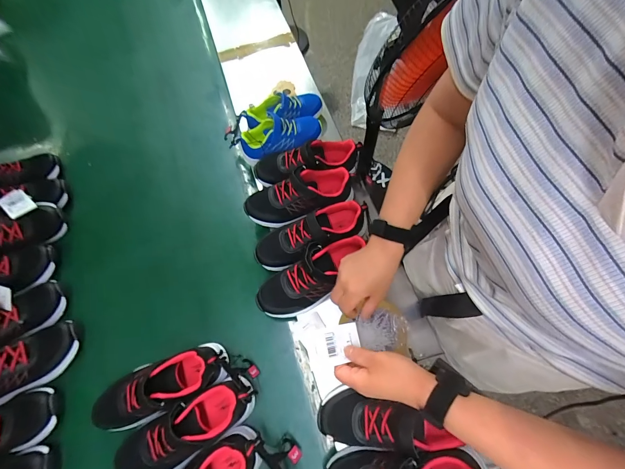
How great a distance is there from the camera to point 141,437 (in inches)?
19.67

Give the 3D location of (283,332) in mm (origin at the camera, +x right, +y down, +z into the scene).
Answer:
(-60, 203, 613)

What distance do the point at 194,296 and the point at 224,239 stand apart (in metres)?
0.154

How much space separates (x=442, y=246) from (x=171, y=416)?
497 mm

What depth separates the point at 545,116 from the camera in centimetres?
18.9

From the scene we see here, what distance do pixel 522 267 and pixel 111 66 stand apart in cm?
156.7

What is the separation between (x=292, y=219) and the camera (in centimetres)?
64.3

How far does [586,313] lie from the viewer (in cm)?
17.8

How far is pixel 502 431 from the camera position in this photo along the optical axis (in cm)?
28.0

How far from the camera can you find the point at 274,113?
0.689 metres

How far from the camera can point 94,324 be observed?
63.7 centimetres

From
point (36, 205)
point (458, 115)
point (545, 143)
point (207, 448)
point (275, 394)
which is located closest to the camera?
point (545, 143)

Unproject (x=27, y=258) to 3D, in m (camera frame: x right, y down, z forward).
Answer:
(-0.622, 0.053, 0.647)

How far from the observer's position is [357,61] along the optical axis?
4.892ft

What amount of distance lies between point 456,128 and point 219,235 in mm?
584

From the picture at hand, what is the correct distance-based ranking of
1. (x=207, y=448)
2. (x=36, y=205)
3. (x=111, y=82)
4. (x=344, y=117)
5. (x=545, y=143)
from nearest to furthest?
(x=545, y=143) → (x=207, y=448) → (x=36, y=205) → (x=111, y=82) → (x=344, y=117)

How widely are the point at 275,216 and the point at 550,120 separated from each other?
506 mm

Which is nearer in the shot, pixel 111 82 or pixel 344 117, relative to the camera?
pixel 111 82

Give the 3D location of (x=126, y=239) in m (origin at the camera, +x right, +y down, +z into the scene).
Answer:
(-0.451, 0.011, 0.716)

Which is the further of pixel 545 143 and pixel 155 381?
pixel 155 381

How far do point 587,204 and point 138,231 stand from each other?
2.647 feet

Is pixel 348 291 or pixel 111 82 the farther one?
pixel 111 82

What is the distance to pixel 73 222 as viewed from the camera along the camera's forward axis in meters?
0.708
